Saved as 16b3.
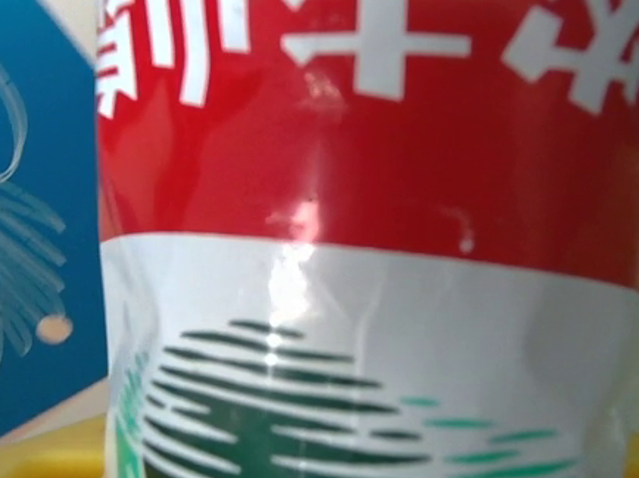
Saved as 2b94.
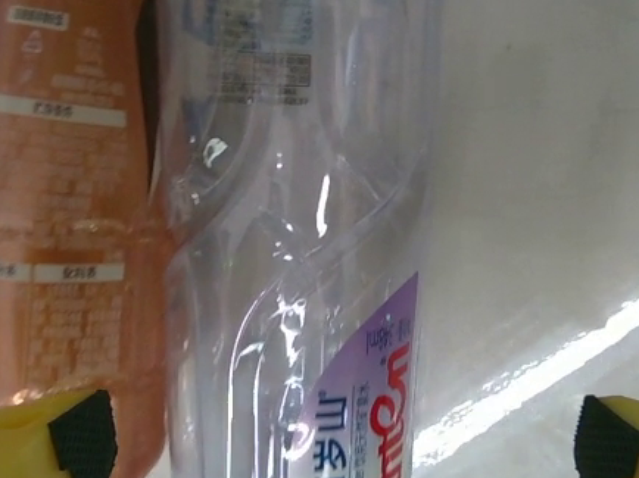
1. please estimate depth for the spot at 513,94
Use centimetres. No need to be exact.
approximately 13cm
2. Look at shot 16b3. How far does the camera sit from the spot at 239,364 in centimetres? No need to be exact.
approximately 5cm
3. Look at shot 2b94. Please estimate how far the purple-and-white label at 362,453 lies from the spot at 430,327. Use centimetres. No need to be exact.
approximately 5cm
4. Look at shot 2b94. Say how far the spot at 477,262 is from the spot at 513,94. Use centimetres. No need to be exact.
approximately 4cm
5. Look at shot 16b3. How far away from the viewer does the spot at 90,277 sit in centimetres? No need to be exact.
approximately 62cm
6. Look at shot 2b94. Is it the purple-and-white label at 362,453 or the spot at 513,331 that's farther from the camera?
the spot at 513,331
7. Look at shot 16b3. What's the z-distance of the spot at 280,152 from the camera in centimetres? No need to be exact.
approximately 6cm
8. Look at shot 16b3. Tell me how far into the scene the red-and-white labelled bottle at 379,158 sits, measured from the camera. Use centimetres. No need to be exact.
approximately 5cm
